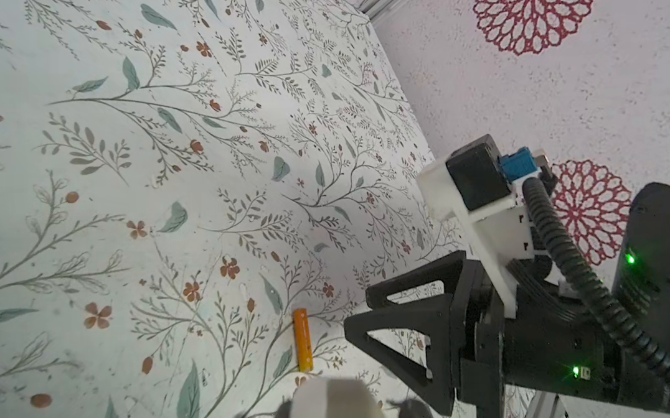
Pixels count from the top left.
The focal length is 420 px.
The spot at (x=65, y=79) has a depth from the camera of 27.0 cm.
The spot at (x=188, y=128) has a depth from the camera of 33.3 cm.
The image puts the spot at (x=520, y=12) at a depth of 72.5 cm.
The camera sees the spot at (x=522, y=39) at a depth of 72.7 cm.
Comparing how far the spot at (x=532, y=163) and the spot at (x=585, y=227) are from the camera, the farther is the spot at (x=585, y=227).
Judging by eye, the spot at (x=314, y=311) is 35.4 cm from the camera.
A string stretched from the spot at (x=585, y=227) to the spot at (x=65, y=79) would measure 73.8 cm.
